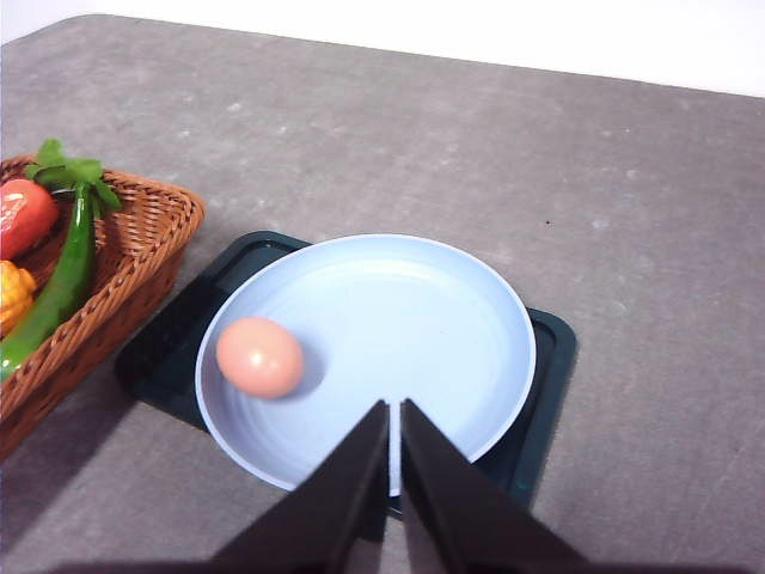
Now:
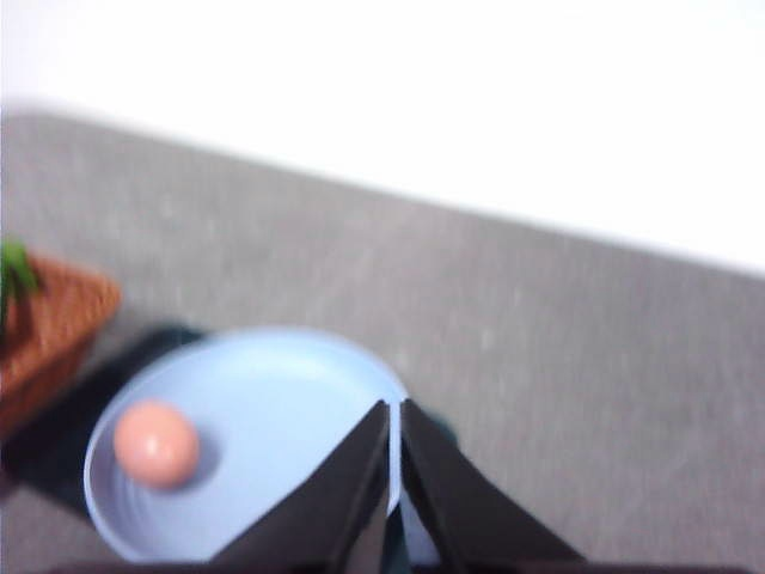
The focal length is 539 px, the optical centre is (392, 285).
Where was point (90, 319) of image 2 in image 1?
[176, 232]
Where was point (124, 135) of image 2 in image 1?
[181, 33]
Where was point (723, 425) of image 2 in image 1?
out of view
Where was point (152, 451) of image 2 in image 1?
[257, 364]
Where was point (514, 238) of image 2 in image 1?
[621, 104]
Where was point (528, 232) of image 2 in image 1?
[638, 95]
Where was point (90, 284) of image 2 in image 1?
[170, 195]
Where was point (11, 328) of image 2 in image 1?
[101, 247]
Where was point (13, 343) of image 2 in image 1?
[106, 263]
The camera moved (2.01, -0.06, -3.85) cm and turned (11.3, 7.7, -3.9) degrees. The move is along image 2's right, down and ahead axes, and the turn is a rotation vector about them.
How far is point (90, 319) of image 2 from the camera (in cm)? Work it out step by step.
Match in image 1: (176, 232)
Lens distortion: small
With the camera's turn undone = (176, 232) rotated by (-11.3, -7.7, 3.9) degrees = (88, 321)
Shift in x = 88 - 90 = -2 px, too small to triangulate
Depth by eye ≈ 37.1 cm
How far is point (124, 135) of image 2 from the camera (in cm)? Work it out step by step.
Match in image 1: (181, 33)
Lens distortion: small
With the camera's turn undone = (181, 33) rotated by (-11.3, -7.7, 3.9) degrees = (126, 127)
Shift in y = 127 - 135 = -8 px, too small to triangulate
Depth by eye ≈ 84.4 cm
